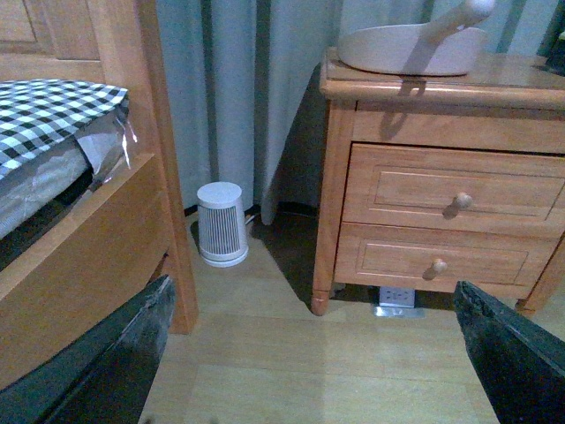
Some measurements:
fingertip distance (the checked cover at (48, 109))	365 millimeters
